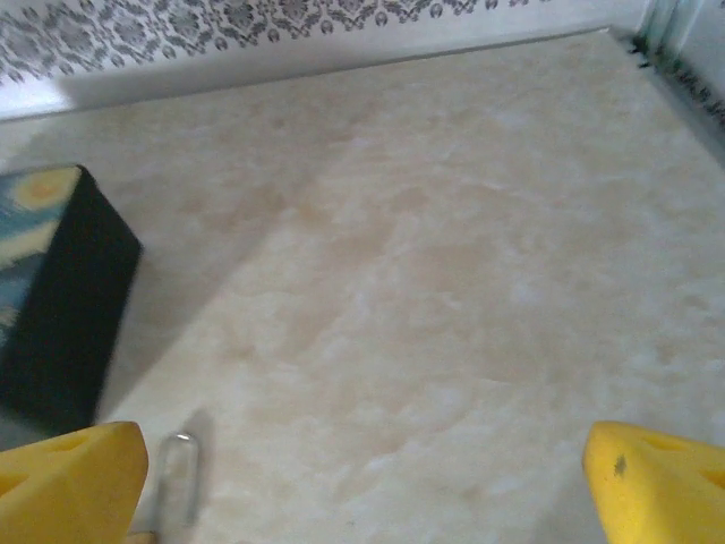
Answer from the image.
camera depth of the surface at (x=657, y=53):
0.50 m
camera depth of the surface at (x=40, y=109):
0.52 m
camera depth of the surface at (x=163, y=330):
0.33 m
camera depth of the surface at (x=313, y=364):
0.30 m
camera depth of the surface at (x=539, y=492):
0.24 m
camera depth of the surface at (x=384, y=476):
0.25 m
